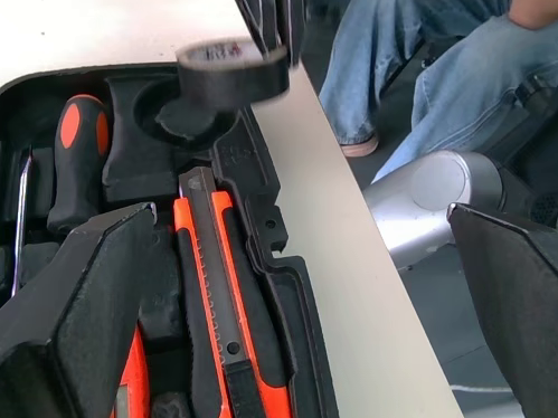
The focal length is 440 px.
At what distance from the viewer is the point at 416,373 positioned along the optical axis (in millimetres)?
199

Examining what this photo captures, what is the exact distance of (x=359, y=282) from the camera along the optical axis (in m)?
0.220

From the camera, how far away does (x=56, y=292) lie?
6.4cm

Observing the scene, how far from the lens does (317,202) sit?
244 millimetres

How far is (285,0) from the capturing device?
165 mm

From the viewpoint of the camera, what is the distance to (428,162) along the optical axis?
42.3 centimetres

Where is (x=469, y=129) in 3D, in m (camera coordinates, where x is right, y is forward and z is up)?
(0.345, 0.805, 0.146)

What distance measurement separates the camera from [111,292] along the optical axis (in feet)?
0.249

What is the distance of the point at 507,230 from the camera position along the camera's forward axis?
0.265 feet

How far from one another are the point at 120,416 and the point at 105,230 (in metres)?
0.107

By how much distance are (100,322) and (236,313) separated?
115 mm

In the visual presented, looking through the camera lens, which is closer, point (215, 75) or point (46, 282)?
point (46, 282)

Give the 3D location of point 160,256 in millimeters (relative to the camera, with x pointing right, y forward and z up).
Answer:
(-52, 192, -21)

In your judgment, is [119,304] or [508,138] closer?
[119,304]

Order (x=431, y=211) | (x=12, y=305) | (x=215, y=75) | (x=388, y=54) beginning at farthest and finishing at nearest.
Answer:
(x=388, y=54), (x=431, y=211), (x=215, y=75), (x=12, y=305)

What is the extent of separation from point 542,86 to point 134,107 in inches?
26.92

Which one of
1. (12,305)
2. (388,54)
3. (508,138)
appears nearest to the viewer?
(12,305)

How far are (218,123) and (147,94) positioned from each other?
1.77 inches

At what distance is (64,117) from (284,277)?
0.142 meters

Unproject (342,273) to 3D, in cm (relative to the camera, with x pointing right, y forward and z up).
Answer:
(3.1, 22.2, -3.2)

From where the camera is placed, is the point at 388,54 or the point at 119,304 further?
the point at 388,54

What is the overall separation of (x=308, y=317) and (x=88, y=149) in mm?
135

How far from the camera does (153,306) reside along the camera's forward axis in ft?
0.590
